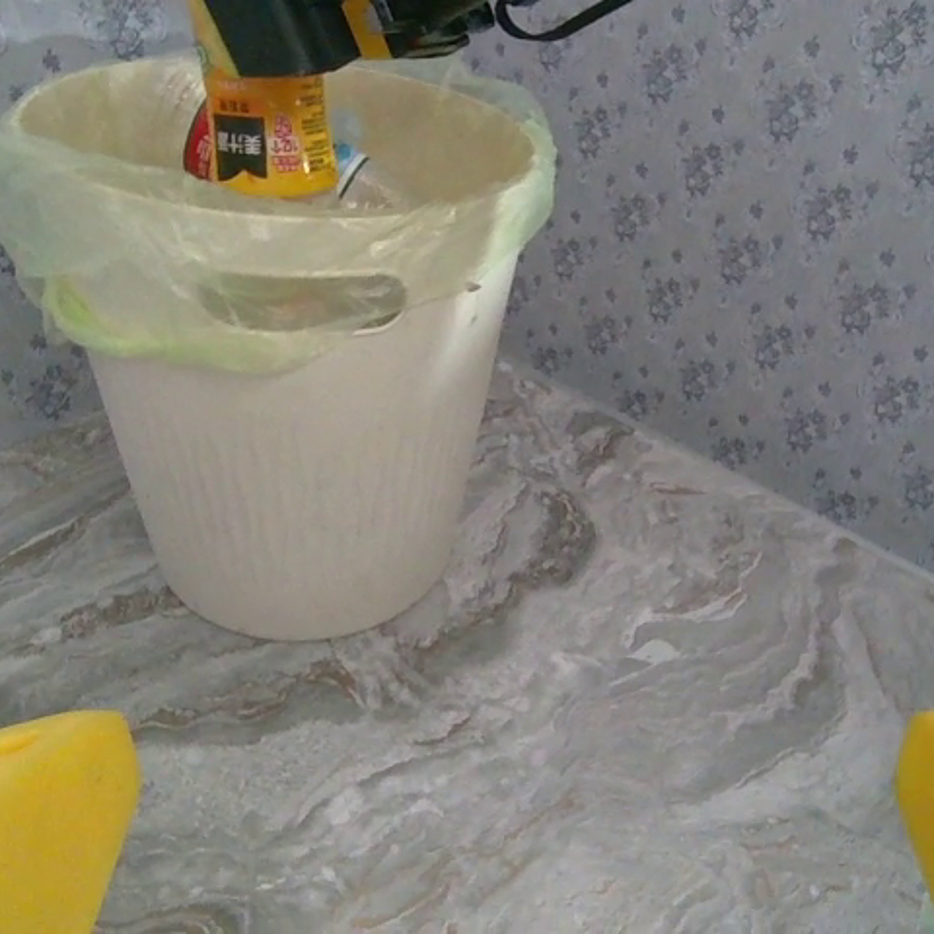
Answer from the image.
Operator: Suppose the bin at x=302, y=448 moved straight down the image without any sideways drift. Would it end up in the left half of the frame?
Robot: yes
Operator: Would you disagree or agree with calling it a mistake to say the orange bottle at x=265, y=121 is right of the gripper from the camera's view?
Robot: agree
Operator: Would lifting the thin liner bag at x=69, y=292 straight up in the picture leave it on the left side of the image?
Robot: yes
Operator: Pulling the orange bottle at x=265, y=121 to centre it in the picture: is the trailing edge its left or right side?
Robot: left
